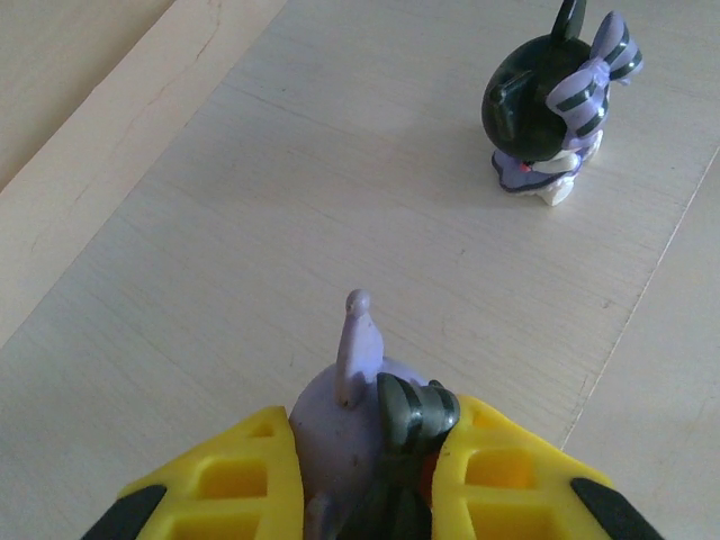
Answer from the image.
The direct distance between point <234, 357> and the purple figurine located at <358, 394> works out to 90 mm.
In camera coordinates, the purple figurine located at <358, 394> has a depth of 78 mm.
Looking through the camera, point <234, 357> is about 156 mm away.
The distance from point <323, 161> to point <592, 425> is 152 mm.
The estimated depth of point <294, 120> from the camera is 191 mm.
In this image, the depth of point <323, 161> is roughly 179 mm.
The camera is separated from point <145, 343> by 168 mm.
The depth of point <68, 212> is 299 mm.
